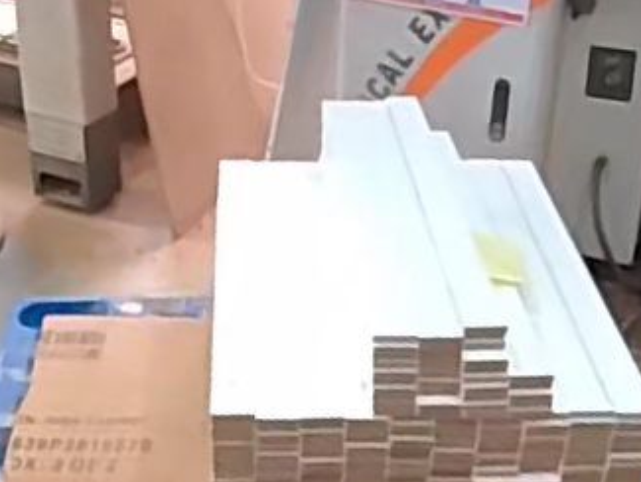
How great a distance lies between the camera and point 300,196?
1937 mm

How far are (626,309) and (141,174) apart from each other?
1.199 metres

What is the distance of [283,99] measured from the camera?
98.55 inches

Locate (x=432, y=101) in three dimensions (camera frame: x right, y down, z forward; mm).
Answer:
(223, -277, 2350)

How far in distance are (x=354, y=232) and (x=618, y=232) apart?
890 mm

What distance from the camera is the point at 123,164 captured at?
9.504 ft

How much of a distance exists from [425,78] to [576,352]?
86.7 centimetres

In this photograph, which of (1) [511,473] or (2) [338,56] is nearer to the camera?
(1) [511,473]

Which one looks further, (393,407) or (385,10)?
(385,10)

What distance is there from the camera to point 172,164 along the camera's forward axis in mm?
2906

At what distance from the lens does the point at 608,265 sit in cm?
249.5

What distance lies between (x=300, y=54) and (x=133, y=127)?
2.001 ft

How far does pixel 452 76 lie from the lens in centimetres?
231.7

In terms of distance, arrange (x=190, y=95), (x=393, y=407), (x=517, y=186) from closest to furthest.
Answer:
(x=393, y=407)
(x=517, y=186)
(x=190, y=95)

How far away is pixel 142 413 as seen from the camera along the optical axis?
2091mm

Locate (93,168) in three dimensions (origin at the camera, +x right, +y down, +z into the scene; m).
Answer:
(-0.561, -0.178, 2.891)

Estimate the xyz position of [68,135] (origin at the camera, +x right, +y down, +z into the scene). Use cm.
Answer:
(-61.9, -25.8, 285.9)

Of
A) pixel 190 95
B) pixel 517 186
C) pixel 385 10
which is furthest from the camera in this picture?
pixel 190 95

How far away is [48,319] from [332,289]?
794mm

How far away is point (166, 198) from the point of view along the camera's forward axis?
291.6 cm

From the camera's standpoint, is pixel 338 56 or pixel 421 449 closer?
pixel 421 449

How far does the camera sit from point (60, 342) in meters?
2.200

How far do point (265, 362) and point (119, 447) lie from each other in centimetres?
49.3
